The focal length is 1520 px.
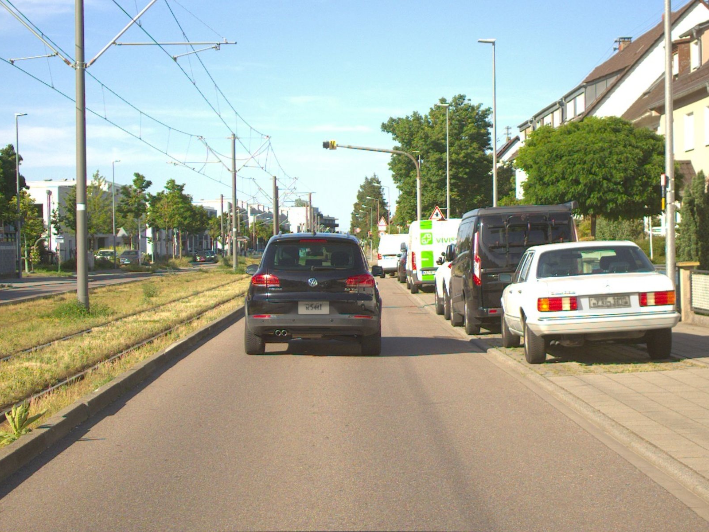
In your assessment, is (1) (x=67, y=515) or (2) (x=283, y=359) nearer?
(1) (x=67, y=515)

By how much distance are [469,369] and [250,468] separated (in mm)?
8332

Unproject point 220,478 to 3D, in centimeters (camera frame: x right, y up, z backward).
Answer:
(-85, -135, -970)

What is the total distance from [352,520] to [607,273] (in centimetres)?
1027

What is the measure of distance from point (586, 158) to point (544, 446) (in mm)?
28685

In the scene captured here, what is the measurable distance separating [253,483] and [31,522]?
1.73m

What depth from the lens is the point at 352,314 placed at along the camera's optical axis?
1946cm

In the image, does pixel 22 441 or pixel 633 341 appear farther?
pixel 633 341

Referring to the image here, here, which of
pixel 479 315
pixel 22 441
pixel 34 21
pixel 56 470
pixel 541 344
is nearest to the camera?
pixel 56 470

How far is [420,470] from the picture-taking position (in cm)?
1001

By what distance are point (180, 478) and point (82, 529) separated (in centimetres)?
174

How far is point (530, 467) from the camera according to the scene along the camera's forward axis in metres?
10.1

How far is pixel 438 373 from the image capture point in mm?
17488

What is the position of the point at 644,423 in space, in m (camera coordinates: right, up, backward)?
(2.37, -1.27, -12.40)

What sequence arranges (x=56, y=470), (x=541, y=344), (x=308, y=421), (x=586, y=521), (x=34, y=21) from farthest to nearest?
1. (x=34, y=21)
2. (x=541, y=344)
3. (x=308, y=421)
4. (x=56, y=470)
5. (x=586, y=521)

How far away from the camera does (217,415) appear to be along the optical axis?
43.7 feet

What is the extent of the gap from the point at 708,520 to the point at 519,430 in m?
3.98

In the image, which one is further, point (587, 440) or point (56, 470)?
point (587, 440)

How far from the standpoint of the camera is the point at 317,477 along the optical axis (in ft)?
31.9

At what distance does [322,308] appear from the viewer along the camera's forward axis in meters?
19.5

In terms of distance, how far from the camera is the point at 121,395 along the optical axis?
47.0 feet

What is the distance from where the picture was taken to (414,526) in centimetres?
805

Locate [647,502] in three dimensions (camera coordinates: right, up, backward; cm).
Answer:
(170, -136, -884)
